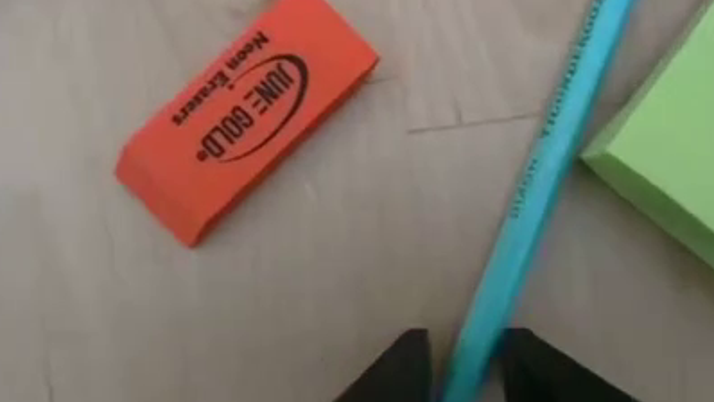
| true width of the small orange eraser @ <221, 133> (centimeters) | 1.9 |
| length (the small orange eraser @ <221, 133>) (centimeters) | 4.5 |
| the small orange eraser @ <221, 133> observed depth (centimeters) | 9.7 |
